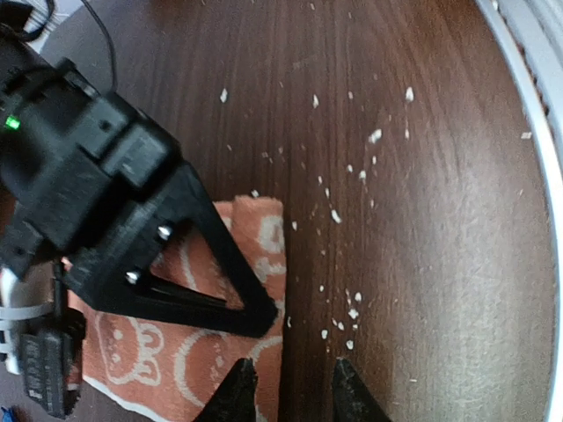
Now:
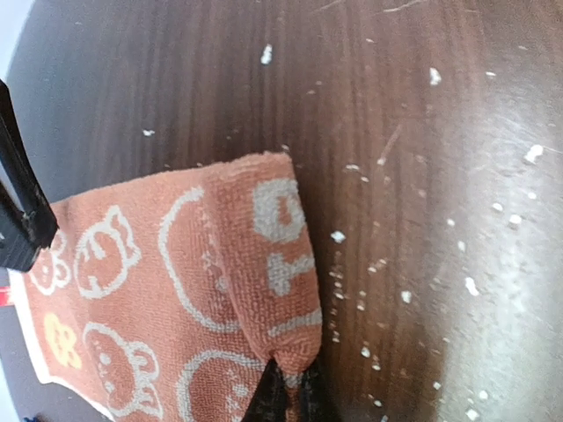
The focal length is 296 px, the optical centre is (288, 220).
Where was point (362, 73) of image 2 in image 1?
[275, 103]
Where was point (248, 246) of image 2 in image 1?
moved
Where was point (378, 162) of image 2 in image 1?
[279, 151]
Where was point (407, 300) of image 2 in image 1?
[295, 227]
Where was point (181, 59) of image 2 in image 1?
[172, 97]
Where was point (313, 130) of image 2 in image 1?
[245, 137]
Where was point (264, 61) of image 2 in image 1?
[222, 99]
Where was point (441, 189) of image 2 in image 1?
[314, 162]
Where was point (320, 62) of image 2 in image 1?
[253, 99]
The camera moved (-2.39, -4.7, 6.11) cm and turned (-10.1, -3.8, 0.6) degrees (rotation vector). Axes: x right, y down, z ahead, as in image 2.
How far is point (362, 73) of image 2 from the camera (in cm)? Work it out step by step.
In image 1: (275, 103)
Lens distortion: too large to triangulate
Depth by eye ≈ 9.1 cm
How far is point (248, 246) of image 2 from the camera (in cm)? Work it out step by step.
In image 1: it moved, so can't triangulate
Depth by eye ≈ 8.4 cm
